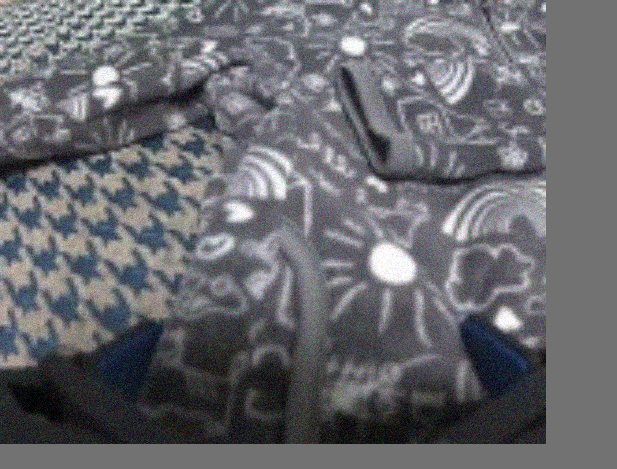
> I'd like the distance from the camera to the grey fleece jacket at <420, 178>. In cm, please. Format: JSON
{"result_cm": 19.5}
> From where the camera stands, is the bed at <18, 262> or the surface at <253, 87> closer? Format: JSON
{"result": "bed at <18, 262>"}
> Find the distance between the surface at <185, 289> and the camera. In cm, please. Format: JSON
{"result_cm": 14.5}
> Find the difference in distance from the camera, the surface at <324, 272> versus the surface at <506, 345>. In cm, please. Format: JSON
{"result_cm": 4.7}
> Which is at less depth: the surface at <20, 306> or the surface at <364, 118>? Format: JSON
{"result": "surface at <20, 306>"}
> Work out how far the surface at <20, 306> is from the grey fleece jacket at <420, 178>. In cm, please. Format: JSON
{"result_cm": 18.9}
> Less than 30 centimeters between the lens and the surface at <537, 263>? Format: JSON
{"result": true}
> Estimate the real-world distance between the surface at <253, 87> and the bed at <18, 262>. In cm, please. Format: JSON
{"result_cm": 14.8}
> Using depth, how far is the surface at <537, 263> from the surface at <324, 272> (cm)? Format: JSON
{"result_cm": 8.7}
